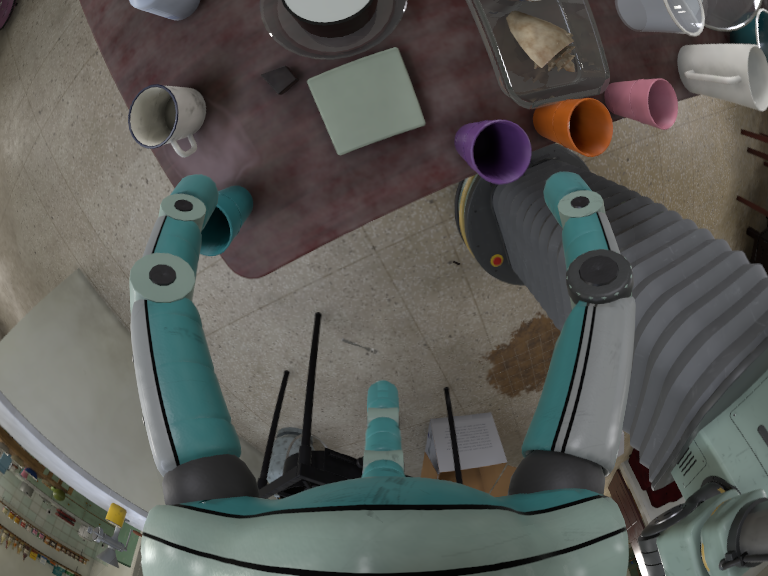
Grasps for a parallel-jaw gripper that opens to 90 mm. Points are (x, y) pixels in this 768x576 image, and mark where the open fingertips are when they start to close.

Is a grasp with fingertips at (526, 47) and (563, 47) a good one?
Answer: No

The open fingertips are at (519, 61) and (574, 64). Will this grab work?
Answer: No

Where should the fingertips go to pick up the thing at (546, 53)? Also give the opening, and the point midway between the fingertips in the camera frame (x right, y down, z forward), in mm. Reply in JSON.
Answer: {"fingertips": [[521, 60], [561, 25]], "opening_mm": 90, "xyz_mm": [206, -320, 297]}

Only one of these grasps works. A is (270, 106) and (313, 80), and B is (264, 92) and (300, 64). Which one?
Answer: B

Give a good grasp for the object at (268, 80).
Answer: [[262, 66], [300, 91]]

